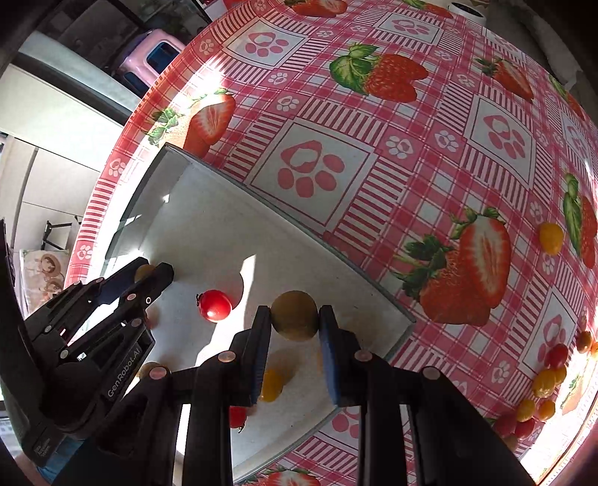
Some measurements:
what's the real distance the spot at (x=425, y=151) to the spot at (x=440, y=86)
[A] 8.3 centimetres
[B] 5.6 centimetres
[A] 8.3 centimetres
Compute the depth of the spot at (x=449, y=129) in camera coordinates.
[A] 12.6 centimetres
[B] 6.8 centimetres
[A] 12.6 centimetres
Which has more distance from the camera: the spot at (x=446, y=223) or the spot at (x=320, y=69)?
[A] the spot at (x=320, y=69)
[B] the spot at (x=446, y=223)
[A] the spot at (x=320, y=69)
I'm wondering how far the spot at (x=338, y=68) is from the spot at (x=449, y=129).
[A] 3.6 centimetres
[B] 11.2 centimetres
[C] 6.4 centimetres
[D] 2.1 centimetres
[B] 11.2 centimetres
